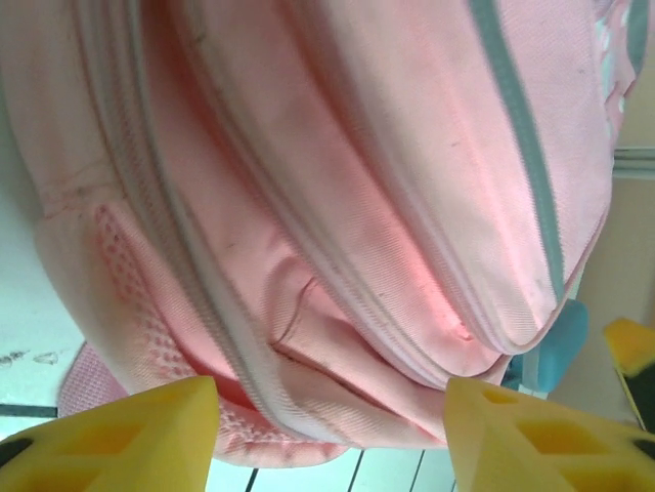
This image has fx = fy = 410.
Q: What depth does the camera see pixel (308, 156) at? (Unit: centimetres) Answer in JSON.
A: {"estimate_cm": 11.0}
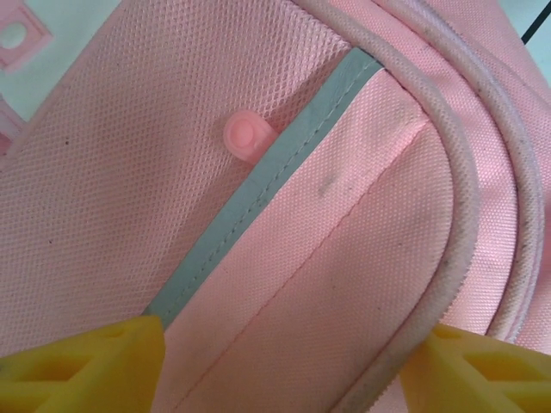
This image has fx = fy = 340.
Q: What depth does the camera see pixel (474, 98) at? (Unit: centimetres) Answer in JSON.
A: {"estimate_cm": 10.0}
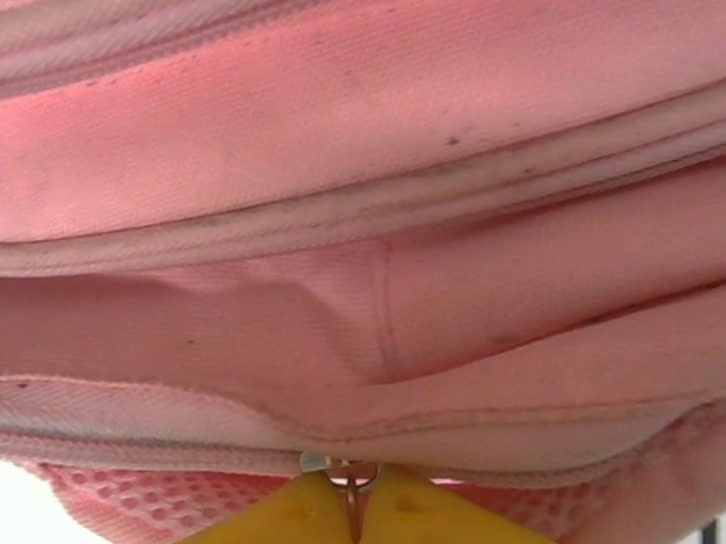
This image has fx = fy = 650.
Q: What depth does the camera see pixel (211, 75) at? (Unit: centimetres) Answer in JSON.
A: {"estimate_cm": 8.8}
